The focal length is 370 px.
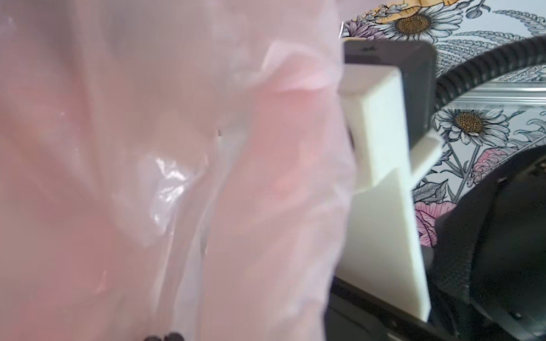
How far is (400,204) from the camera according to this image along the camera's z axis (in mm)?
121

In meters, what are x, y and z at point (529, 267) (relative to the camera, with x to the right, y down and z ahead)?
(0.092, 0.034, 0.178)

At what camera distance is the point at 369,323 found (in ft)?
0.418

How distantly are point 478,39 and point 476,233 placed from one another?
0.690 meters

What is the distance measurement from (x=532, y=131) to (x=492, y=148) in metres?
0.071

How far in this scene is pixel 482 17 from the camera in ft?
2.376

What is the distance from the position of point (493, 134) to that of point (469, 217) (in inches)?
31.27

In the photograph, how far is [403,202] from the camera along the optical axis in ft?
0.396

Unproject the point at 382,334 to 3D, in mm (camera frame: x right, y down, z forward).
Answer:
(30, 46, 128)

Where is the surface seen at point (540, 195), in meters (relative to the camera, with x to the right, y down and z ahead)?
(0.098, 0.008, 0.182)

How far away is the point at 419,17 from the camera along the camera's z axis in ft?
2.379

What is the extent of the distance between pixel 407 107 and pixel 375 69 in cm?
1.6

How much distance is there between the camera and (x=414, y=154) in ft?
0.409

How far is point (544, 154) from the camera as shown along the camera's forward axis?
194 mm

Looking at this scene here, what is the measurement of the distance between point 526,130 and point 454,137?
11.5cm

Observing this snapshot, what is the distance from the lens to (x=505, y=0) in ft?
2.240

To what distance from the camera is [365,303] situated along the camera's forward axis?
0.138 meters

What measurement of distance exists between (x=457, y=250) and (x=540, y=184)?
3.8 centimetres
